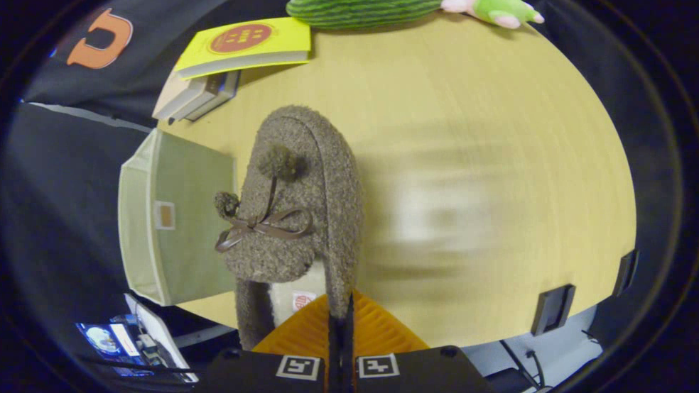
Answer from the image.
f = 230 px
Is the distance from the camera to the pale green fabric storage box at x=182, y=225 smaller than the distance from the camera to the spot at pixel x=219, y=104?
Yes.
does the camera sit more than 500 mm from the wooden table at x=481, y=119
No.
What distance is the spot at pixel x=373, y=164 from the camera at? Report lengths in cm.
I'd estimate 28.1 cm.
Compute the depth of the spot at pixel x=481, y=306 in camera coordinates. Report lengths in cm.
20.4 cm, roughly.
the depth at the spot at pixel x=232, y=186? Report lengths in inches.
The camera is 14.1 in from the spot at pixel x=232, y=186.
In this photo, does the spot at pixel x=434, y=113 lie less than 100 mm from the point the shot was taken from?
No.
